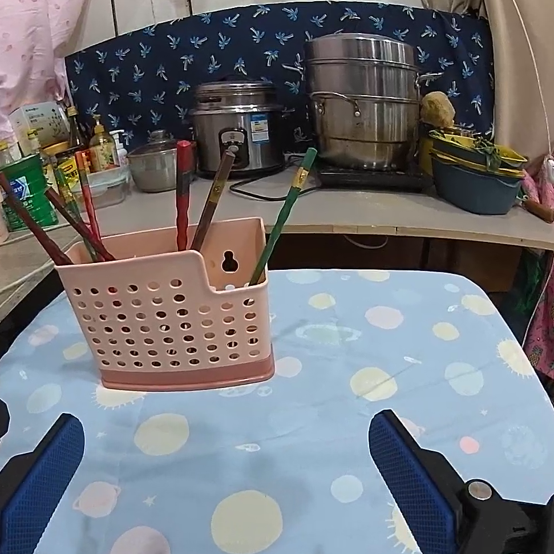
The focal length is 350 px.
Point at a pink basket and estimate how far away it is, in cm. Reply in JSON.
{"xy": [162, 318], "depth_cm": 30.3}
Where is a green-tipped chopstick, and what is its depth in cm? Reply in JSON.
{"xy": [311, 153], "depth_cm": 27.5}
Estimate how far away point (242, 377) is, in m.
0.345
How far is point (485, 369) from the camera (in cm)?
30.2
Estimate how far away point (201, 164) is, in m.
0.878
